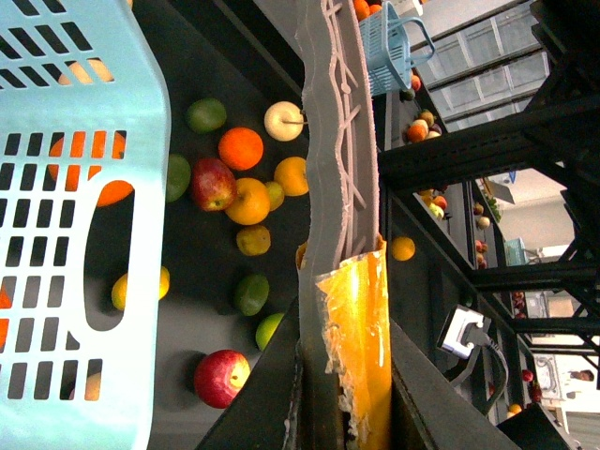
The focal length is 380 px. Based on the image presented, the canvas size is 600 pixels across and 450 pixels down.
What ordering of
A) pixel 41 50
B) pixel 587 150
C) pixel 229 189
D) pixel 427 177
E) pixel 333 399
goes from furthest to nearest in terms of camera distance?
pixel 427 177, pixel 587 150, pixel 229 189, pixel 41 50, pixel 333 399

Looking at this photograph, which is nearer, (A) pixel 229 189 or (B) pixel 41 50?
(B) pixel 41 50

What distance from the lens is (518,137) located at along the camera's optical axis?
915 mm

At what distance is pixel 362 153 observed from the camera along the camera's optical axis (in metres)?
0.081

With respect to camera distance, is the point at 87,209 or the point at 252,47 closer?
the point at 87,209

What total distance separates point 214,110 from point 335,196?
1.961ft

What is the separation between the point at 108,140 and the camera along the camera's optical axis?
10.57 inches

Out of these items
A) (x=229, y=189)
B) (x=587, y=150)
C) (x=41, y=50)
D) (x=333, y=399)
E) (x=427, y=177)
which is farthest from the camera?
(x=427, y=177)

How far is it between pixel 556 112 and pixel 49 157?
3.176 feet

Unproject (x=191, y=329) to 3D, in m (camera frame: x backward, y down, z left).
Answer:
(-0.558, 0.150, 0.161)

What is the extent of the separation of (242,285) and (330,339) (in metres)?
0.577

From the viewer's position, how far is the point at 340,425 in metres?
0.064

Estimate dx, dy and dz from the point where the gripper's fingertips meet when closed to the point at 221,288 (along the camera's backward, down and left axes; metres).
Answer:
(-0.519, 0.077, 0.138)

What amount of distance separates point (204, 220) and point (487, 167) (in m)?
0.799

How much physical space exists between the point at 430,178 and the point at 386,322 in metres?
1.113

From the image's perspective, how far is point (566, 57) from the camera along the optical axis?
3.016ft

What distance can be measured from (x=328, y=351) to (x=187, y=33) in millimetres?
733

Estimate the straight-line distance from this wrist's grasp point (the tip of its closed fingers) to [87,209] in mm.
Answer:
230

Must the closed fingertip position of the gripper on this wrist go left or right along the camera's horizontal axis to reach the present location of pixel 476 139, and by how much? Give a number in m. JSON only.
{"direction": "right", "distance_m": 0.442}

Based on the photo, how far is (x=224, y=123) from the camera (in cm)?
65.7

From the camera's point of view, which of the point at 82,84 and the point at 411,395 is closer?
the point at 411,395

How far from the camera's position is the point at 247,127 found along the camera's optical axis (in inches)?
29.33

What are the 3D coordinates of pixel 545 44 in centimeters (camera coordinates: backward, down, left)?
(-104.0, -51.8, -69.0)

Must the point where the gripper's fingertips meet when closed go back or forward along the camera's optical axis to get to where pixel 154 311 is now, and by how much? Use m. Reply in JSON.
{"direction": "forward", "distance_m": 0.146}

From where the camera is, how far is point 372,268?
0.069m

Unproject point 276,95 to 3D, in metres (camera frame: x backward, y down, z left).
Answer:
(-0.815, -0.292, 0.051)

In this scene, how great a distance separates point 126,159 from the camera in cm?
26.8
